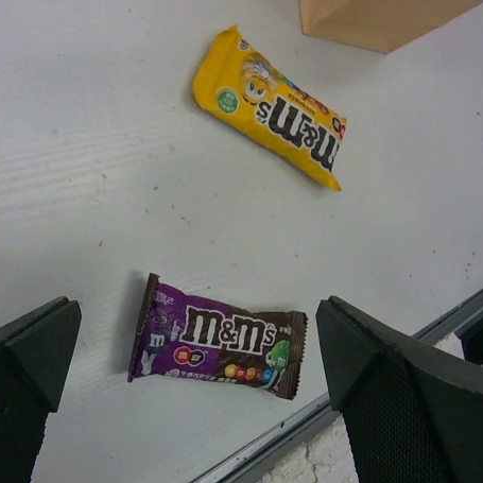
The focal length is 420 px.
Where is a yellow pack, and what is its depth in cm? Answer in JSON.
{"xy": [238, 87], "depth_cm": 27.9}
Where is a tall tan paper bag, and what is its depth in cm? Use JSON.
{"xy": [380, 26], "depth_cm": 33.0}
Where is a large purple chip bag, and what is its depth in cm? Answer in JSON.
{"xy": [191, 337], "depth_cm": 24.9}
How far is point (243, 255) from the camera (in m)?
0.295
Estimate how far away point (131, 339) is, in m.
0.250
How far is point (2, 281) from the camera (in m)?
0.215
